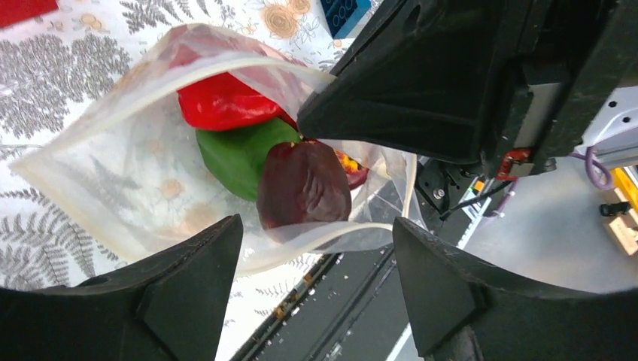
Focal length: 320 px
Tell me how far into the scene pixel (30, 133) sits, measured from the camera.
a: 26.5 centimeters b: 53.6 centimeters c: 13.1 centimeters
a
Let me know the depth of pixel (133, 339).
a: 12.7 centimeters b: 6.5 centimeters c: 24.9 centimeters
b
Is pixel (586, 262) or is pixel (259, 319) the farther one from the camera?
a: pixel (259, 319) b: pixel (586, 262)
b
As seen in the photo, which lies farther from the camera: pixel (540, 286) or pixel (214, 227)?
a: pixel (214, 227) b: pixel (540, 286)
a
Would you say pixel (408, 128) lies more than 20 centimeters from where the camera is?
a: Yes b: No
b
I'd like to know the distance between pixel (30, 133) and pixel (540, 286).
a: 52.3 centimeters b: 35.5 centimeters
b
